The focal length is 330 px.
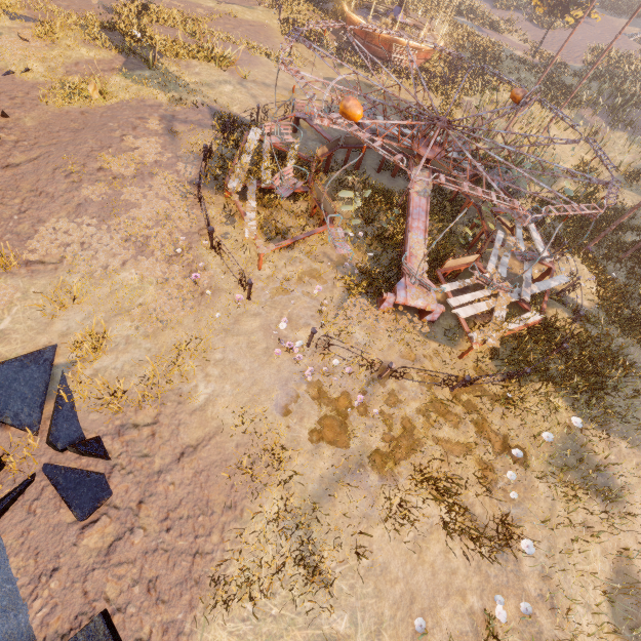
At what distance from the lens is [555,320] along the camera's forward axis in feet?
34.1

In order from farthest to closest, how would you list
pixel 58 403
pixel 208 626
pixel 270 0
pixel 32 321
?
pixel 270 0, pixel 32 321, pixel 58 403, pixel 208 626

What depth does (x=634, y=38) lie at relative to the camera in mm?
35591

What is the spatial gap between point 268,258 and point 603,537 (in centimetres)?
1039

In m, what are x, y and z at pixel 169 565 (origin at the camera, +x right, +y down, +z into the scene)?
(-2.54, 4.12, 5.56)

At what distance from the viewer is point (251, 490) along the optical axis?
6.41 m

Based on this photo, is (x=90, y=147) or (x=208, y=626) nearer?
(x=208, y=626)

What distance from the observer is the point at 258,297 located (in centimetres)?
869

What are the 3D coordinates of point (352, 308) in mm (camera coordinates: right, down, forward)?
(895, -352, 9230)

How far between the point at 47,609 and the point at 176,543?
1825mm

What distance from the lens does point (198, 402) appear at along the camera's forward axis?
683 centimetres

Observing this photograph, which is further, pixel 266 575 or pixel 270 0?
pixel 270 0

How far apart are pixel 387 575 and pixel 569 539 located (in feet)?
13.7

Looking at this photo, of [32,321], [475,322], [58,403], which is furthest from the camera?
[475,322]

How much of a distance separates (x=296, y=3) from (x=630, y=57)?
3395cm

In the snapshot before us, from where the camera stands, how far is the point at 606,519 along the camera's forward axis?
748 centimetres

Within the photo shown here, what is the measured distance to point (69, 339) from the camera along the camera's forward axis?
719 cm

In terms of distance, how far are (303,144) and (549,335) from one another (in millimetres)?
11775

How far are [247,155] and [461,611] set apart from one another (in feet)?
42.0

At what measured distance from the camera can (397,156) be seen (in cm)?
637

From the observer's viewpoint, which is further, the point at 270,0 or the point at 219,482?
the point at 270,0

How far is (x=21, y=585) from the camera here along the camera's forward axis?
16.5 ft

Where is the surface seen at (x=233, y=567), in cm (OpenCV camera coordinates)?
(-152, 430, 576)
